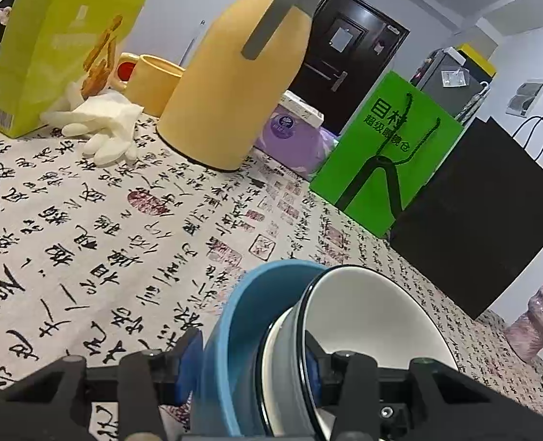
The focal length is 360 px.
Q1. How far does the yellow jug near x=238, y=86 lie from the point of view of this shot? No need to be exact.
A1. about 45 centimeters

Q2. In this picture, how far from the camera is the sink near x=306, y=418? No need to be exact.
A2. I can't see the sink here.

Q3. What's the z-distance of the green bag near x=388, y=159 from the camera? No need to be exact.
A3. about 65 centimeters

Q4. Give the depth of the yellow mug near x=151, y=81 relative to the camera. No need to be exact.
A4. about 53 centimeters

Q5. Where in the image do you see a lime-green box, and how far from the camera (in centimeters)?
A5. x=59, y=48, 30 centimeters

